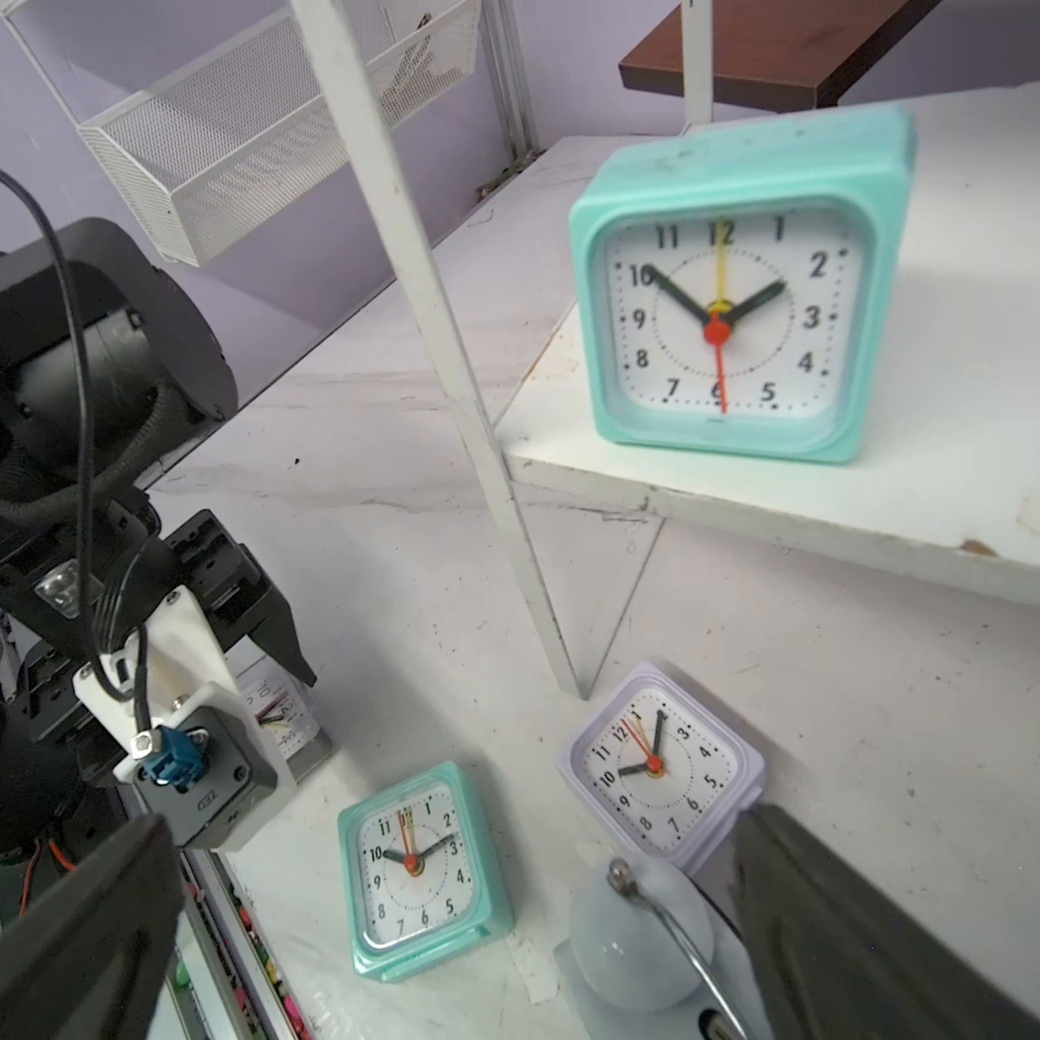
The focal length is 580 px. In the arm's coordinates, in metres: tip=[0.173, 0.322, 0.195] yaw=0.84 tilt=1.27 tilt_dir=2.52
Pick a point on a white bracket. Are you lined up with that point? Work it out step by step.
White bracket: at (185, 648)
Where the gripper would land if lowered vertically: (567, 962)
Gap right in the image ≈ -0.130 m
Gap up in the image ≈ 0.092 m
Image right, in the arm's axes = (cos(yaw), sin(yaw)) = (cos(0.84), sin(0.84)) = (0.667, 0.745)
Image up, in the arm's axes = (-sin(yaw), cos(yaw)) = (-0.745, 0.667)
Move = gap right · image right + gap up · image up = -0.130 · (0.667, 0.745) + 0.092 · (-0.745, 0.667) = (-0.155, -0.035) m
New position = tip + move = (0.173, 0.322) + (-0.155, -0.035) = (0.018, 0.287) m
Length of the move = √((-0.155)² + (-0.035)²) = 0.159 m
Lined up (within 0.02 m)? 0.159 ≥ 0.02, so no
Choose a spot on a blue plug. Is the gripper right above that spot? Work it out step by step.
Blue plug: at (171, 771)
Where the gripper would land if lowered vertically: (567, 962)
Gap right in the image ≈ -0.116 m
Gap up in the image ≈ 0.046 m
Image right, in the arm's axes = (cos(yaw), sin(yaw)) = (cos(0.84), sin(0.84)) = (0.667, 0.745)
Image up, in the arm's axes = (-sin(yaw), cos(yaw)) = (-0.745, 0.667)
Move = gap right · image right + gap up · image up = -0.116 · (0.667, 0.745) + 0.046 · (-0.745, 0.667) = (-0.112, -0.056) m
New position = tip + move = (0.173, 0.322) + (-0.112, -0.056) = (0.061, 0.266) m
Length of the move = √((-0.112)² + (-0.056)²) = 0.125 m
Lined up (within 0.02 m)? 0.125 ≥ 0.02, so no
